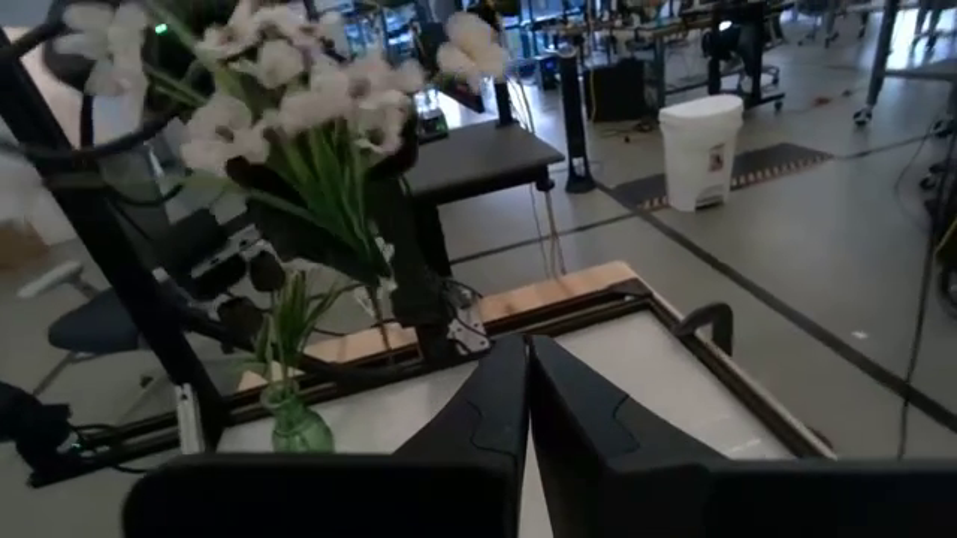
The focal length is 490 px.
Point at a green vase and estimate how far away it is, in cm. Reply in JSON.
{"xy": [301, 431], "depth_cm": 62.0}
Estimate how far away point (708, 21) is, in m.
4.543
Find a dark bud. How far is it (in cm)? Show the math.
Pixel: (266, 274)
Opposite edges: (251, 259), (280, 288)
Span in the image = sqrt((280 - 251)^2 + (288 - 259)^2) = 41 px
Physical span ≈ 4.2 cm
Distance = focal length * physical span / span in the image = 490 * 4.2 / 41 = 50.2 cm
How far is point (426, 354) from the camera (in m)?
0.797
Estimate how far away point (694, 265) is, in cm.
254.2
